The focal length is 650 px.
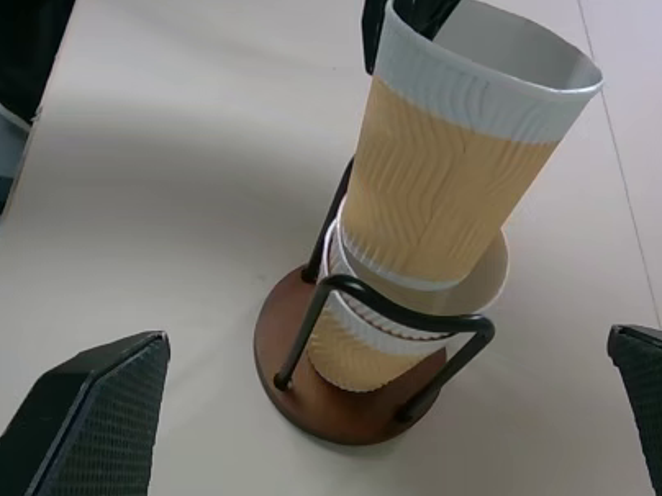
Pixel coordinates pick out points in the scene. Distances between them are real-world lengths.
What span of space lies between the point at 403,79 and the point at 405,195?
0.040 metres

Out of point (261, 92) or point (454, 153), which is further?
point (261, 92)

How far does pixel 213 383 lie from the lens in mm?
325

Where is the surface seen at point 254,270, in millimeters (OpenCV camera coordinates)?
(-43, 13, 363)

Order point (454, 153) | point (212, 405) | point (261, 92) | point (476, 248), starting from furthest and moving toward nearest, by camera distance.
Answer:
point (261, 92), point (212, 405), point (476, 248), point (454, 153)

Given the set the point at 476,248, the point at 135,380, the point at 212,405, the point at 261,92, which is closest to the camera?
the point at 135,380

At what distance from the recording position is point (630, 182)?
0.483 metres

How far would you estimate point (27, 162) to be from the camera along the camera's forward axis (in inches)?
14.22

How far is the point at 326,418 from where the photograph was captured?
1.050 feet

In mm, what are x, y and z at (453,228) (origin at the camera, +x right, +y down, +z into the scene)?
(41, -7, 219)

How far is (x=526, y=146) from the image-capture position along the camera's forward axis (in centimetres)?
19.4

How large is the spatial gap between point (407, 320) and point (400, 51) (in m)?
0.094

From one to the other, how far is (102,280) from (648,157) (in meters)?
0.410

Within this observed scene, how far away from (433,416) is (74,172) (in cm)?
24.2

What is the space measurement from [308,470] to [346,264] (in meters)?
0.126

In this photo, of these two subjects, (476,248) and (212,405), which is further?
(212,405)

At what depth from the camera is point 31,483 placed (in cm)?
6.0

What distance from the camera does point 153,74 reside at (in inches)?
16.34

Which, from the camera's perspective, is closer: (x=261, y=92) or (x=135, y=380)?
(x=135, y=380)

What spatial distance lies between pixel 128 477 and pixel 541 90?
14.7cm

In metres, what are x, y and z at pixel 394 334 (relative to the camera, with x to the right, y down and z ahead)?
(0.025, 0.034, 0.254)

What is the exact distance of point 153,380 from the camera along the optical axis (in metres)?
0.095

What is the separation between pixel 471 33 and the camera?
22.3cm
